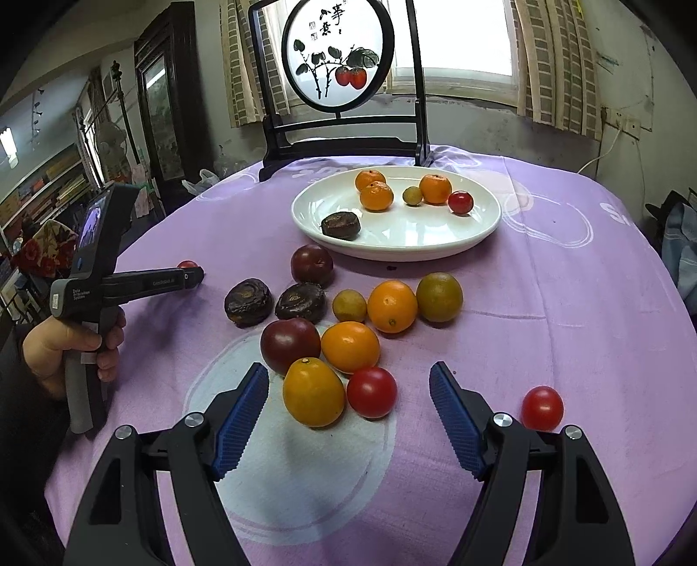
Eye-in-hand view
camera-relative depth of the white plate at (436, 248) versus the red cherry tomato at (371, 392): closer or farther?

farther

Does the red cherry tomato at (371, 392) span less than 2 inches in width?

Yes.

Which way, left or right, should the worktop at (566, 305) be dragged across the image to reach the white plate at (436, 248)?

left

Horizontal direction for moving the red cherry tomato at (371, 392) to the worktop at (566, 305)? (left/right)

right

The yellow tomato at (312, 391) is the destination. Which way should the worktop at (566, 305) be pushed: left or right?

left

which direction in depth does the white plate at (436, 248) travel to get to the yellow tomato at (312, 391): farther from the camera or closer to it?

closer

